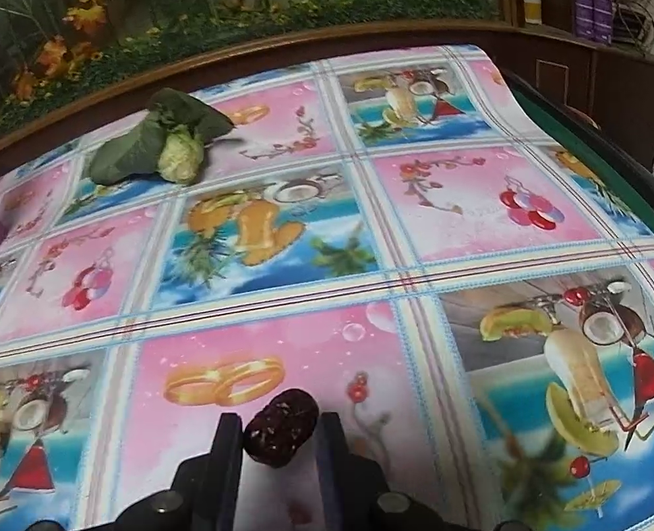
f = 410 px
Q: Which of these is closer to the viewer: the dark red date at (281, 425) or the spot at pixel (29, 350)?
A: The dark red date at (281, 425) is closest.
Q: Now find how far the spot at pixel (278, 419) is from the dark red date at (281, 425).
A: Around 0.002 metres, point to point.
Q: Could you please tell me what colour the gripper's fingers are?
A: The gripper's fingers are black.
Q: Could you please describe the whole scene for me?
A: A table is covered with a brightly patterned cloth showing fruit, drinks, rings and beach scenes in a grid of panels. A small, dark, wrinkled item sits at the tips of a gripper in the foreground, and a leafy green vegetable lies further back on the left. Behind the table there is wooden furniture and a backdrop of greenery and autumn-coloured leaves.
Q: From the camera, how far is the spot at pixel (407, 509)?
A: 0.067 metres.
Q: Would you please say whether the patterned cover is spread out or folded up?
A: Spread out
